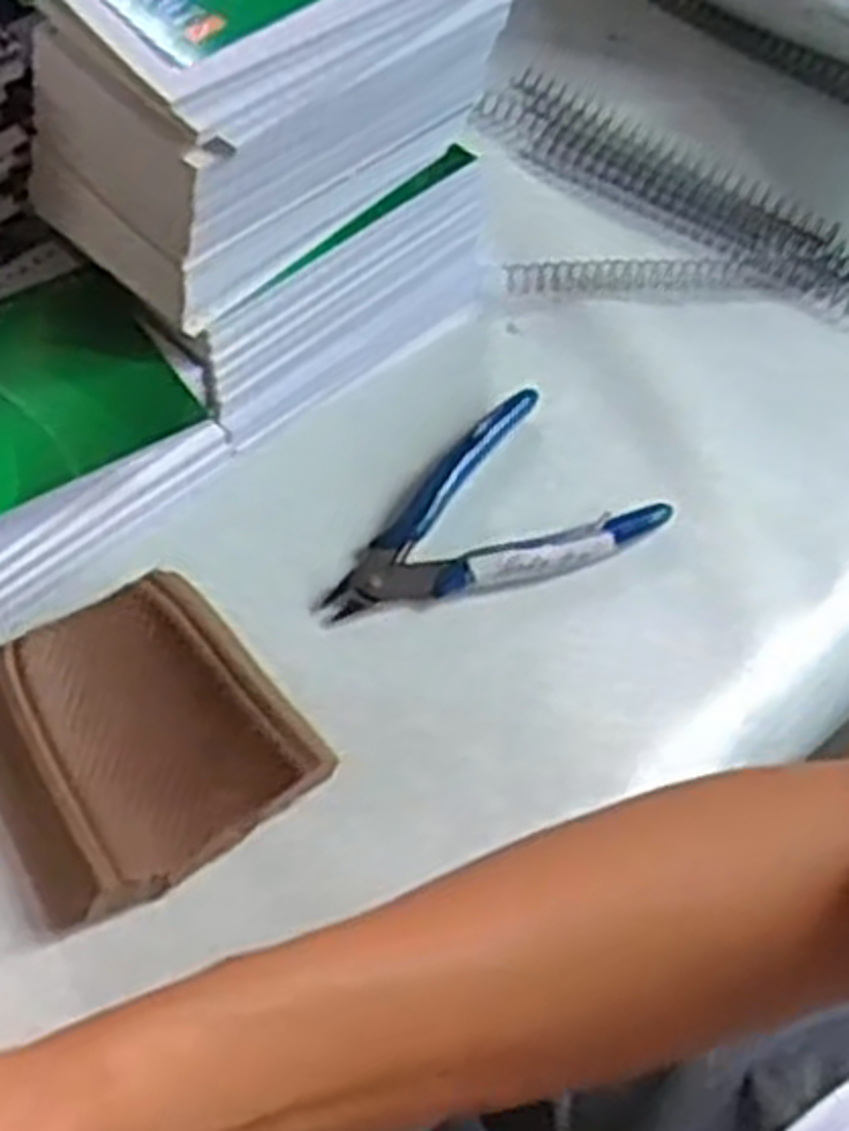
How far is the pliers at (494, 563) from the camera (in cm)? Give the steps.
Opposite edges: (537, 391), (318, 611)
Real span across the view ≈ 10.8 cm
Span in the image = √((537 - 318)² + (611 - 391)²) = 310 px
Focal length ≈ 1440 px
Depth = focal length × real span / span in the image = 1440 × 10.8 / 310 = 50.2 cm
